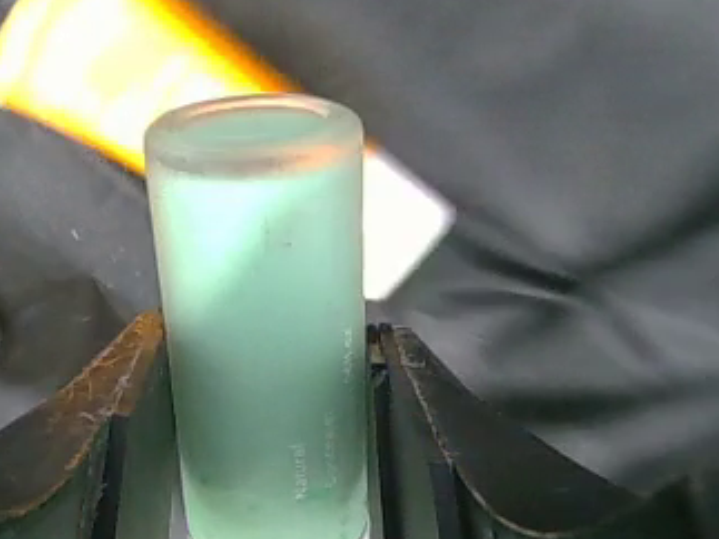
(1) What's the distance to the surface at (185, 357) from the camera position? (Unit: centimetres) A rough figure will do. Digits only.
Solution: 12
(2) Tell me the distance between the camera and the surface at (183, 25). (Unit: centimetres) A rough figure will do. Digits only.
Solution: 20
(3) Give me the depth of the surface at (617, 304). (Unit: centimetres) A rough figure will do. Digits only.
Solution: 24
(4) How much distance separates the camera from the surface at (708, 361)? (Unit: centimetres) A rough figure will do. Digits only.
Solution: 25
(5) Depth reading at the surface at (557, 177)? (Unit: centimetres) A rough figure will do. Digits only.
Solution: 23
